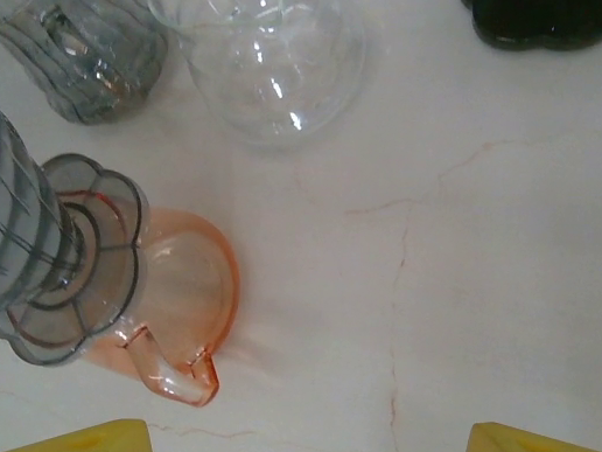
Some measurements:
Pushing it away from the image centre, which direction does the grey cup at pixel column 93, row 53 go: left or right? Return JSON.
Answer:
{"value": "left"}
Does the grey cup at pixel column 93, row 53 come after or before the image centre in a left-to-right scan? Return JSON.
Answer:
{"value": "before"}
